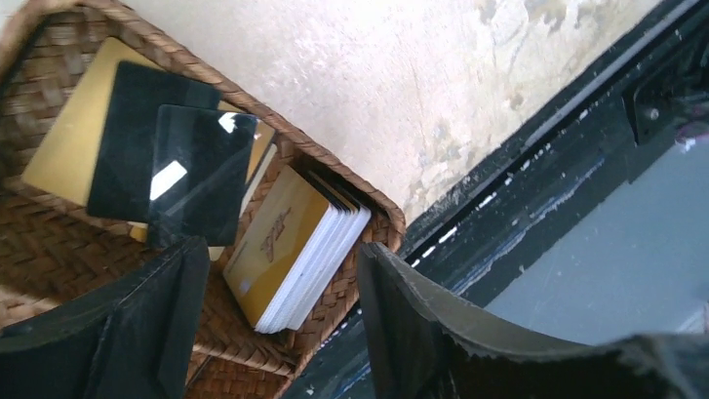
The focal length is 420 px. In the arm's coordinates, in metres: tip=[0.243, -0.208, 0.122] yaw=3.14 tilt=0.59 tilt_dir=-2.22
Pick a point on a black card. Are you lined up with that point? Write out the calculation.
Black card: pixel (204, 140)
Spot straight below the gripper: (218, 152)
Error right in the image ≈ -0.008 m
Error up in the image ≈ 0.007 m
Image right, in the arm's axes = (cos(yaw), sin(yaw)) = (cos(3.14), sin(3.14)) = (-1.000, 0.002)
Image up, in the arm's axes = (-sin(yaw), cos(yaw)) = (-0.002, -1.000)
Move = error right × image right + error up × image up = -0.008 × (-1.000, 0.002) + 0.007 × (-0.002, -1.000) = (0.008, -0.007) m
New position = tip + move = (0.243, -0.208) + (0.008, -0.007) = (0.251, -0.215) m
Distance to move = √(0.008² + (-0.007)²) = 0.011 m
Lined up (within 0.02 m)? 0.011 < 0.02, so yes
